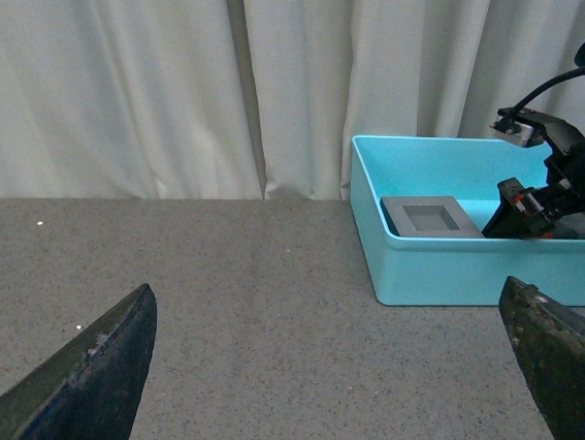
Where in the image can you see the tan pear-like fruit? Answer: This image doesn't seem to have a tan pear-like fruit in it.
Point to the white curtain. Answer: (162, 67)
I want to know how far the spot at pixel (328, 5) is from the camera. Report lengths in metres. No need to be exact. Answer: Maybe 0.50 m.
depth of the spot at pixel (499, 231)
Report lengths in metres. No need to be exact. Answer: It's 0.43 m away.
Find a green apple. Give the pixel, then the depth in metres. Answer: This photo doesn't show any green apple.
